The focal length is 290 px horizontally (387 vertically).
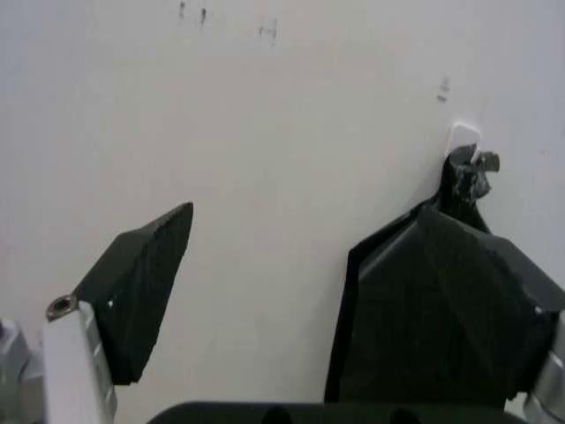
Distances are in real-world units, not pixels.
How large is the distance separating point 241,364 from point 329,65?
1.297 ft

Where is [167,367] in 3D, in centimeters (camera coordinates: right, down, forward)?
(-19.4, 19.9, 48.7)

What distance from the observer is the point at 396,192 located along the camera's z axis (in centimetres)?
46.7

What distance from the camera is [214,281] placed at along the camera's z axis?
470 mm

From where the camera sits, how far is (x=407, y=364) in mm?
473

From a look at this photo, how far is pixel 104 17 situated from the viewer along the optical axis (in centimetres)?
40.1

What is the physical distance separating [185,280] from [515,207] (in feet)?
1.845

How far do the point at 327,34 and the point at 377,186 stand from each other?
0.193 m

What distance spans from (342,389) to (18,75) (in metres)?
0.600

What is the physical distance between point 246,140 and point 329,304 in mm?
247

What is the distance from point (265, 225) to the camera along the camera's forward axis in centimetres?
46.1

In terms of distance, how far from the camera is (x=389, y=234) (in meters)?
0.458

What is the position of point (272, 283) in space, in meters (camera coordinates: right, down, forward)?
(-0.013, 0.089, 0.477)

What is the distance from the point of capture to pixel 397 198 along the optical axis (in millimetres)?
468

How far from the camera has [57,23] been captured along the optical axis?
0.398 meters

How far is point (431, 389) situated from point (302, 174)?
354 millimetres

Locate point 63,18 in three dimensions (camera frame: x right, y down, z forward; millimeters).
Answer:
(-305, -205, 398)

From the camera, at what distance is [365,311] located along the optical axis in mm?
443
